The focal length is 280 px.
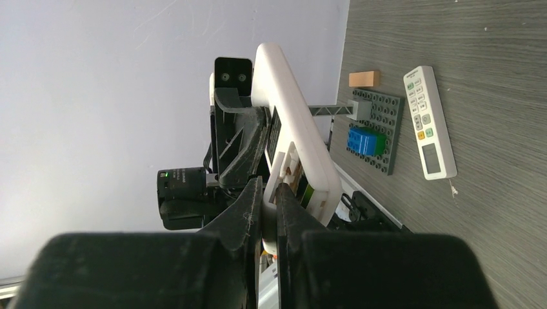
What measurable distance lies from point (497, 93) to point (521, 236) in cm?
15.0

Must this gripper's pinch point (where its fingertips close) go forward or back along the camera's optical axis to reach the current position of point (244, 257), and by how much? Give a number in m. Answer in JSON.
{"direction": "back", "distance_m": 0.105}

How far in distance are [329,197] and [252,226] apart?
4.5 cm

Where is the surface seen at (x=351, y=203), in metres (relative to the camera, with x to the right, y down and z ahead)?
(0.154, 0.097, 0.558)

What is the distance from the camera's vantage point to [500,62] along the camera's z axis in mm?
286

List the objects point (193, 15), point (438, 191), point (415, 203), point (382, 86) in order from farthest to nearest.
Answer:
1. point (193, 15)
2. point (382, 86)
3. point (415, 203)
4. point (438, 191)

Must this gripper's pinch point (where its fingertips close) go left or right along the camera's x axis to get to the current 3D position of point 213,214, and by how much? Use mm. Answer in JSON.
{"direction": "left", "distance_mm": 66}

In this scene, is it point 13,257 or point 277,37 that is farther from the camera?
point 13,257

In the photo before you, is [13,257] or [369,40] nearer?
[369,40]

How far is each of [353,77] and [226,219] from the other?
48.7 centimetres

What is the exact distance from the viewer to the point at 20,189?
0.581 m

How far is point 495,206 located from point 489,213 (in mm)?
11

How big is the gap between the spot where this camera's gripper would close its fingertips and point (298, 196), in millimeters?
21

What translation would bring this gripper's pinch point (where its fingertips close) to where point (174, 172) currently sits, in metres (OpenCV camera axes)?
(-0.107, 0.002, 0.154)

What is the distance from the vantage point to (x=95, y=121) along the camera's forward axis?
0.566m

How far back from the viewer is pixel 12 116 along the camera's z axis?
0.522 m

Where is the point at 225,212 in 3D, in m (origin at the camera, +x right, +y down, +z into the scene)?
(-0.017, 0.020, 0.097)

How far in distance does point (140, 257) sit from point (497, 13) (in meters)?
0.385

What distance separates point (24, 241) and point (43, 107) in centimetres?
33.0

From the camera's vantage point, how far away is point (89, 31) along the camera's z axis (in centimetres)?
49.8

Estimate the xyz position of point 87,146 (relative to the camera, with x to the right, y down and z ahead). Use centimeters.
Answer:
(-39.5, -1.9, 58.2)

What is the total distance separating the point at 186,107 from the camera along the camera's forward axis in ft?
1.987

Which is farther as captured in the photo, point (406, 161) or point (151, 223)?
point (151, 223)

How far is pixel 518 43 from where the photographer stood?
0.884 feet

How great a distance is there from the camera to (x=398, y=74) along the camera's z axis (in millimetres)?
425

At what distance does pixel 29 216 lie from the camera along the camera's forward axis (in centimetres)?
60.9

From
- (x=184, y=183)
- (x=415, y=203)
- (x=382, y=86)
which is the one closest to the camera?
(x=184, y=183)
